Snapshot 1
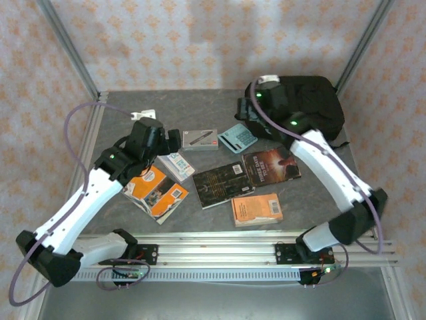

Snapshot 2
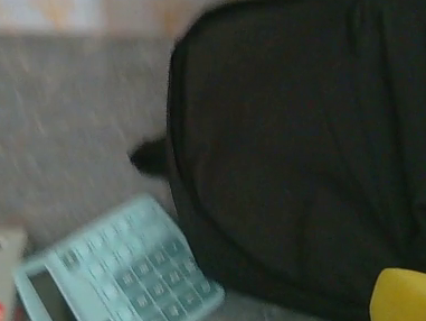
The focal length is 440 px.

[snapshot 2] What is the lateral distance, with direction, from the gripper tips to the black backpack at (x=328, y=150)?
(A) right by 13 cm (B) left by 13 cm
A
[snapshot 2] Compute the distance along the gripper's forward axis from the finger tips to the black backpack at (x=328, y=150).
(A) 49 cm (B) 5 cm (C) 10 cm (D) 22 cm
D
